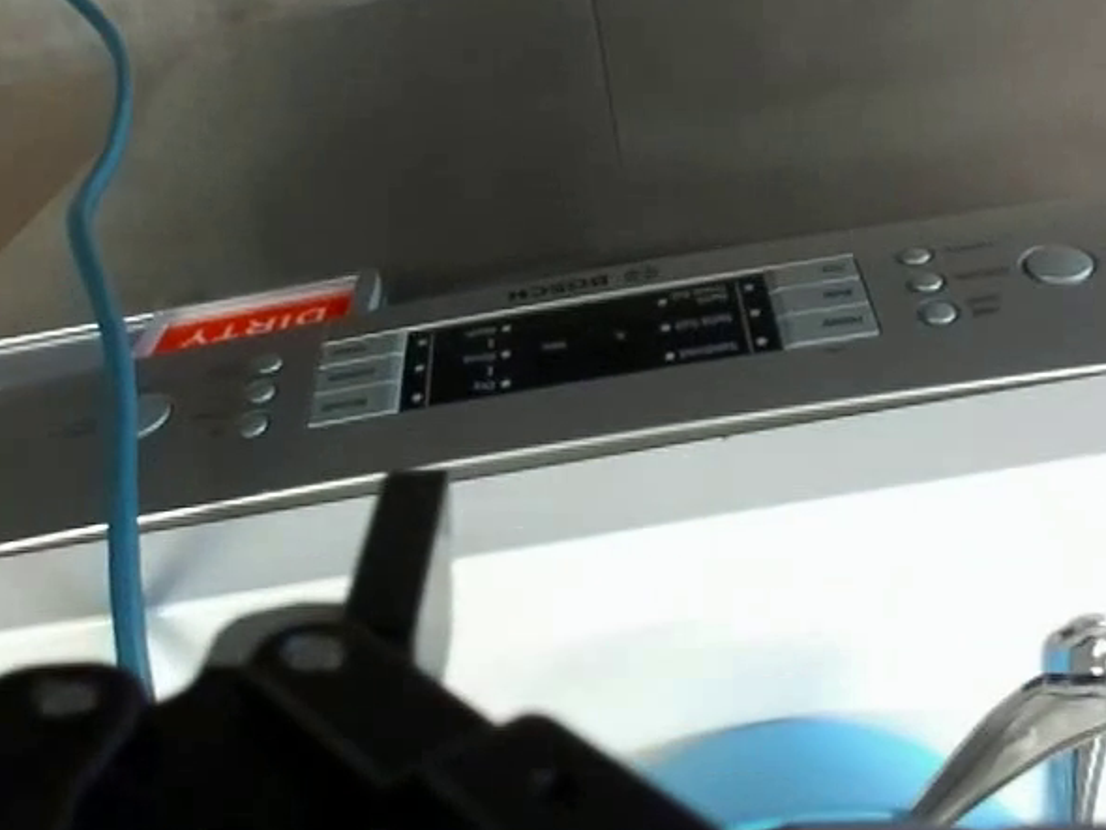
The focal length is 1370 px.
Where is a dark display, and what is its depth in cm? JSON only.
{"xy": [707, 321], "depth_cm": 43.7}
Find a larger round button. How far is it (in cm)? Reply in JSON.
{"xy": [1056, 265], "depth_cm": 42.6}
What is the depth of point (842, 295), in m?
0.433
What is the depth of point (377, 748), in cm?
10.2
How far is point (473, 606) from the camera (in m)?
0.372
